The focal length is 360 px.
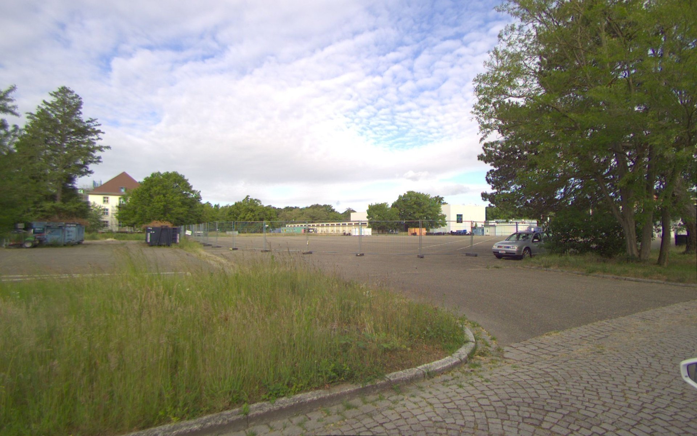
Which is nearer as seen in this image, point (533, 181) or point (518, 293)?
point (518, 293)

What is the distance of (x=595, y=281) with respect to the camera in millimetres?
10532

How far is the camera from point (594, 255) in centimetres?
1493

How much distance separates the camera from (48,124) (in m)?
68.9

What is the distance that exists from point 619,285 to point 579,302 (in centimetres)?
346

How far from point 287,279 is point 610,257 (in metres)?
13.9

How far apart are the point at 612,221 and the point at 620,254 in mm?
1307

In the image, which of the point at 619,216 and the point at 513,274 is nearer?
the point at 513,274

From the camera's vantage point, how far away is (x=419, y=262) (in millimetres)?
16148

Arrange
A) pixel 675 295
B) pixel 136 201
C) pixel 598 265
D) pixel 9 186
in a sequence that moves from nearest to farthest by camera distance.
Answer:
pixel 675 295 < pixel 598 265 < pixel 9 186 < pixel 136 201

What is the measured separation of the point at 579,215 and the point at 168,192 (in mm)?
73121

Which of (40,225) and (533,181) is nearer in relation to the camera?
(533,181)

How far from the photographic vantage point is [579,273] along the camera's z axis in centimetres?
1276

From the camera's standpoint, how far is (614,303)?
7610 millimetres

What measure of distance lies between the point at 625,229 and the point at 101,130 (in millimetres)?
91742

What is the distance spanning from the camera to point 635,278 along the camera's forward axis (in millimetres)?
11437

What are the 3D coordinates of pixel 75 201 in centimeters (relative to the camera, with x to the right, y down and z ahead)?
(-5486, -363, 7112)

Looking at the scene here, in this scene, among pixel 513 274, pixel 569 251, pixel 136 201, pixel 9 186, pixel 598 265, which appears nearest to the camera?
pixel 513 274

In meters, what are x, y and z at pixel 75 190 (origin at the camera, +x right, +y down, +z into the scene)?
(-59.56, -6.33, 77.31)

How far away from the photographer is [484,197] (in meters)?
23.5

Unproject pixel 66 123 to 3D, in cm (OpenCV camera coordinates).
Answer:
(-5729, -1875, 7203)

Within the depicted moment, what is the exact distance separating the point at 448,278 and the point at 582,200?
443 inches

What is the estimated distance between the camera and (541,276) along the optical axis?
11386 mm
